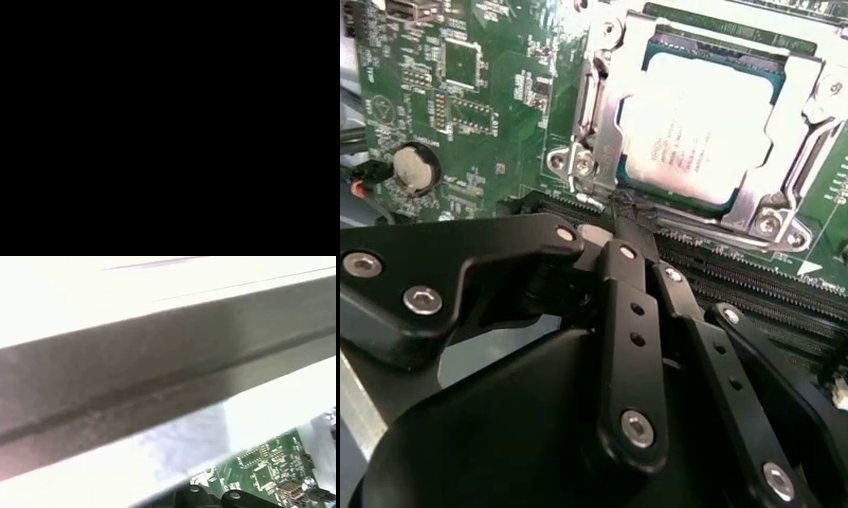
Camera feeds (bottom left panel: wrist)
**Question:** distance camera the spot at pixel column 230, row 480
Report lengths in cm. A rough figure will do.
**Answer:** 19 centimetres from the camera.

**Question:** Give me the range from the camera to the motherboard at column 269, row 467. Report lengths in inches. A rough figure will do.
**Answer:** Depth: 8 inches.

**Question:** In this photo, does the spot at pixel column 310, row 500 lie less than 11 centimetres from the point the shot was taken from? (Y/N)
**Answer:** N

